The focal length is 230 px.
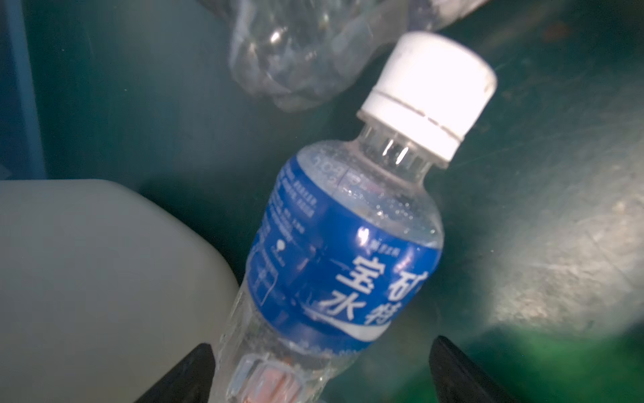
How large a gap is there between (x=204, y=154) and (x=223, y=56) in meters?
0.060

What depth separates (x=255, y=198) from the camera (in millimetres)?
150

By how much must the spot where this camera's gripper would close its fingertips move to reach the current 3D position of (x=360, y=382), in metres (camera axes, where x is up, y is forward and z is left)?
(-0.043, 0.049, -0.029)

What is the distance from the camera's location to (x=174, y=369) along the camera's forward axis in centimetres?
7.7

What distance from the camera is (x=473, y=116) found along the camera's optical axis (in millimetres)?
57

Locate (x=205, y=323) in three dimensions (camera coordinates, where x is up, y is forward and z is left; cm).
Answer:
(-5.5, 13.2, 6.5)

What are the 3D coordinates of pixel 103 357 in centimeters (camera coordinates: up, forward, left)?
(-5.3, 9.5, 9.1)

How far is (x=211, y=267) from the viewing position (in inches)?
6.18

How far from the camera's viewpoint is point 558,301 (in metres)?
0.089

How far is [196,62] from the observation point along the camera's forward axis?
14.7 centimetres

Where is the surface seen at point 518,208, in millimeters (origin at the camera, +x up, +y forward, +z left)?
(5, 89, -79)

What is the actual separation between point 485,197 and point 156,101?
0.224m

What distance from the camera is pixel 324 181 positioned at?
64 millimetres

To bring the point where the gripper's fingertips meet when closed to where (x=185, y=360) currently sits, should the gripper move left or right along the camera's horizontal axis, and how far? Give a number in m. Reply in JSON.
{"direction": "left", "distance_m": 0.047}

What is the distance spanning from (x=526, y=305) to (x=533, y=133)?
2.54 inches

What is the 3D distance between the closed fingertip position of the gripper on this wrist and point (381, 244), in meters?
0.060

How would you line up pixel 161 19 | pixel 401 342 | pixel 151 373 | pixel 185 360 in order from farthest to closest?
pixel 161 19 > pixel 401 342 > pixel 151 373 > pixel 185 360

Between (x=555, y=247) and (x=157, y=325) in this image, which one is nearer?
(x=555, y=247)

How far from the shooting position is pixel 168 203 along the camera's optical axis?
0.196 m

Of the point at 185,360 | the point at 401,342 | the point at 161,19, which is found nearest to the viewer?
the point at 185,360

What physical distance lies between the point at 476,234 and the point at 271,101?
0.397 ft

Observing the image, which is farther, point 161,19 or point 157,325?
point 161,19

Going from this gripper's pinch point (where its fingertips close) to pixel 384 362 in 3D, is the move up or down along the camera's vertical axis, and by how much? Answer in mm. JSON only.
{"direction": "down", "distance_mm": 25}

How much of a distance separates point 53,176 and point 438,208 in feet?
1.512

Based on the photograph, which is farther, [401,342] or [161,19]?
[161,19]

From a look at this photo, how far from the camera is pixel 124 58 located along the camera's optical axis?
18.0cm

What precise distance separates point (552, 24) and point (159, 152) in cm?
23.6
